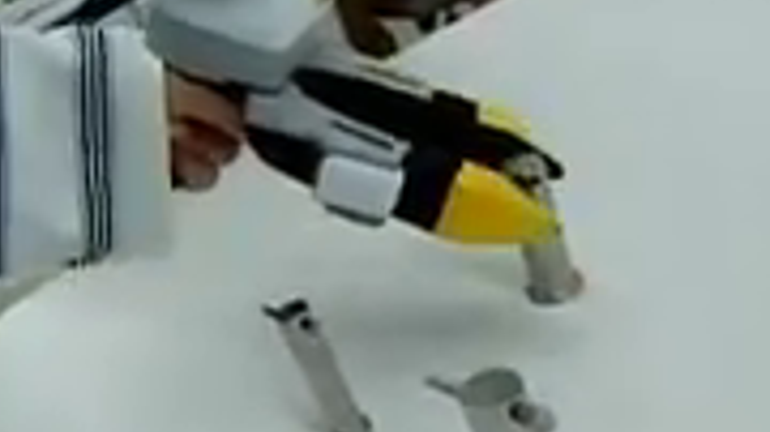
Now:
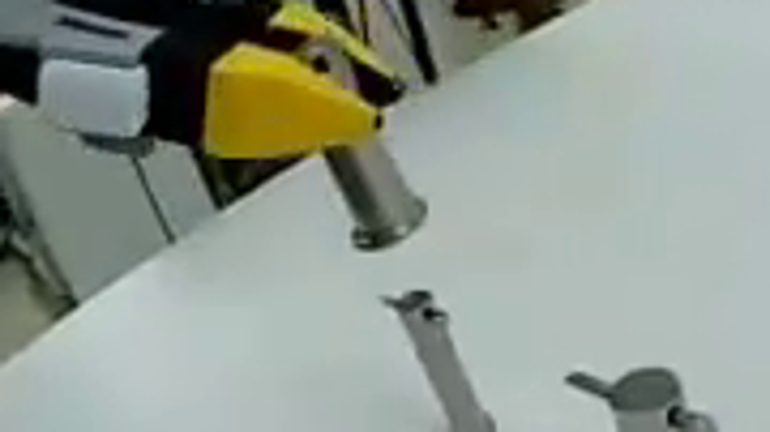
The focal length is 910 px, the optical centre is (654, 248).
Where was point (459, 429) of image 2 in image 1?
[338, 430]
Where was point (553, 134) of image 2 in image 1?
hidden
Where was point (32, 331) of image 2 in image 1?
out of view
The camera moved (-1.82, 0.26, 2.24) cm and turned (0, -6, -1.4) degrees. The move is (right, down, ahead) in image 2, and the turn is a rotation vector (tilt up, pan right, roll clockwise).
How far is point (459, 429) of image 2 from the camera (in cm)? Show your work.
Match in image 1: (338, 430)
Lens distortion: too large to triangulate
Estimated depth: about 32.5 cm
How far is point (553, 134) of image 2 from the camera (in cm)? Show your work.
Match in image 1: hidden, so can't triangulate
Estimated depth: about 57.5 cm
